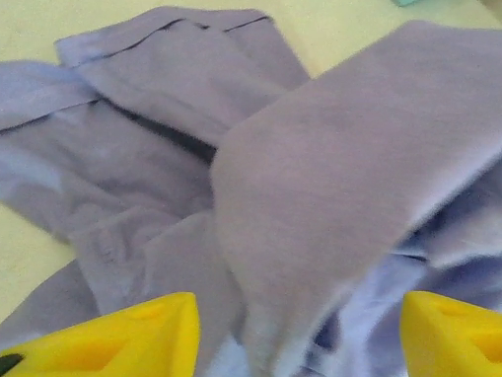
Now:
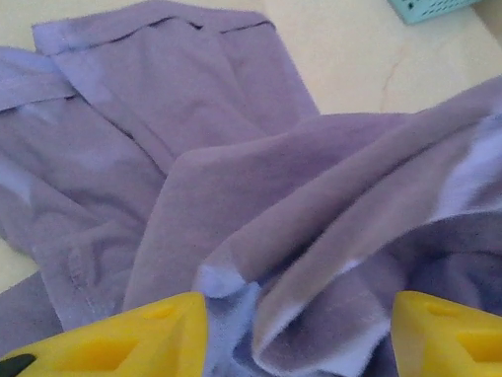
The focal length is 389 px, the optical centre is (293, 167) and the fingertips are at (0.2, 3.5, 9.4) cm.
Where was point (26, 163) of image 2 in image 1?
[60, 162]
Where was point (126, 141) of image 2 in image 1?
[149, 134]
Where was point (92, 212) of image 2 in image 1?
[122, 199]
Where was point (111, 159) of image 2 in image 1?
[137, 151]
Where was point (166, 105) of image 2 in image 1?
[188, 96]
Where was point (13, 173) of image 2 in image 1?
[49, 172]
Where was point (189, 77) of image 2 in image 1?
[204, 72]
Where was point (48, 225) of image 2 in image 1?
[85, 214]
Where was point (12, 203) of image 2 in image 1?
[51, 198]
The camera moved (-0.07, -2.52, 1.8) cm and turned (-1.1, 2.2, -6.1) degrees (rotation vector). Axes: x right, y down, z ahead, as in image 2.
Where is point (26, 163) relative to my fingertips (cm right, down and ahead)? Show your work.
Same point in image 1: (60, 162)
Lens distortion: small
With the camera's turn undone = (60, 162) rotated by (1.1, -2.2, 6.1) degrees = (41, 128)
Parallax in y = 128 - 163 = -35 px
Pixels from centre = 128 - 167 = -39 px
Depth = (focal length × move down - pixels from centre × move ahead) / parallax = (389 × (-2.52) - (-39) × 1.8) / (-35) = (-980.28 - (-70.2)) / (-35) = -910.08 / (-35) = 26.0 cm
Right of the camera ≈ -18.1 cm
Down from the camera ≈ -0.3 cm
From the fingertips = (right, down, depth) - fingertips = (-18.1, -0.3, 26.0) - (0.2, 3.5, 9.4) = (-18.3, -3.8, 16.6) cm
Between the fingers? no
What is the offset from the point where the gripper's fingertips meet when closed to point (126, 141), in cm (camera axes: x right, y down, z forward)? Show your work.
Same point in image 1: (149, 134)
Lens distortion: small
With the camera's turn undone = (149, 134) rotated by (1.1, -2.2, 6.1) degrees = (136, 110)
Parallax in y = 110 - 141 = -31 px
Pixels from centre = 110 - 167 = -57 px
Depth = (focal length × move down - pixels from centre × move ahead) / parallax = (389 × (-2.52) - (-57) × 1.8) / (-31) = (-980.28 - (-102.6)) / (-31) = -877.68 / (-31) = 28.3 cm
Right of the camera = (x - centre x) × depth / focal length = (126 - 293) × 28.3 / 389 = -12.1 cm
Down from the camera = (y - centre y) × depth / focal length = (141 - 167) × 28.3 / 389 = -1.9 cm
From the fingertips = (right, down, depth) - fingertips = (-12.1, -1.9, 28.3) - (0.2, 3.5, 9.4) = (-12.3, -5.4, 18.9) cm
Between the fingers? no
